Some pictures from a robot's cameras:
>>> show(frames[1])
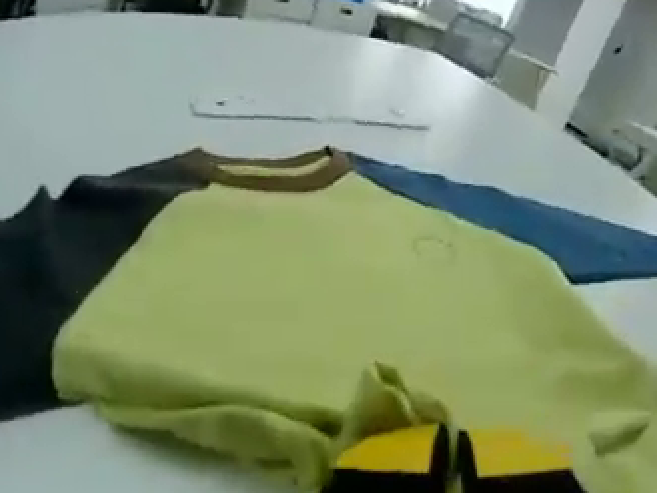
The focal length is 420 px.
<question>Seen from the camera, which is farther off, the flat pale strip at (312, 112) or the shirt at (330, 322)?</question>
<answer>the flat pale strip</answer>
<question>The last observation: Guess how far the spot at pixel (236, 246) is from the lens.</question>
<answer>0.246 m</answer>
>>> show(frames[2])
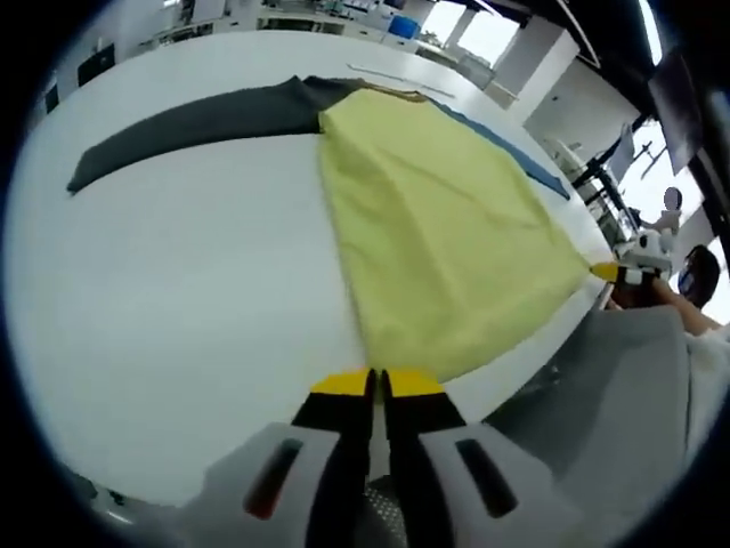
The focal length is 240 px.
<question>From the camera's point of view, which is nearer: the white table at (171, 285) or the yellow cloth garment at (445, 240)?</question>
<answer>the white table</answer>
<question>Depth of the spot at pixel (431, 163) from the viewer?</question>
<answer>0.243 m</answer>
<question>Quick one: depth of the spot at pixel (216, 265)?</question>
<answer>0.125 m</answer>
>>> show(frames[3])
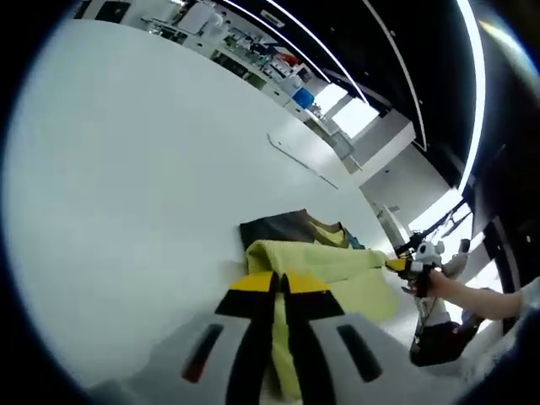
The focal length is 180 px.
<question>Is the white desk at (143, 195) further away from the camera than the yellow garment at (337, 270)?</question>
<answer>no</answer>
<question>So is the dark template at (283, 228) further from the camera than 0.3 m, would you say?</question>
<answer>no</answer>
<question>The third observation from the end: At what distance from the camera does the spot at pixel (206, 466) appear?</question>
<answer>0.147 m</answer>
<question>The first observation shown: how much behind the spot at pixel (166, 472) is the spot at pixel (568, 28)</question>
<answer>3.165 m</answer>
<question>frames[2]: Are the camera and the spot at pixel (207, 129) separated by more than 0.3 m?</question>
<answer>no</answer>
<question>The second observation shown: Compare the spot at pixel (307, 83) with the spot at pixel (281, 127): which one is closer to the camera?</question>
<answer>the spot at pixel (281, 127)</answer>
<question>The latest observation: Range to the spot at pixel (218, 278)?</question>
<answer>0.121 m</answer>
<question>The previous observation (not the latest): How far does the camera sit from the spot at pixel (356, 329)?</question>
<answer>0.139 m</answer>
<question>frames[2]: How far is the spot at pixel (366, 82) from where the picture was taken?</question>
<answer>0.324 m</answer>
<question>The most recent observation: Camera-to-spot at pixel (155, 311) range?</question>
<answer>0.072 m</answer>
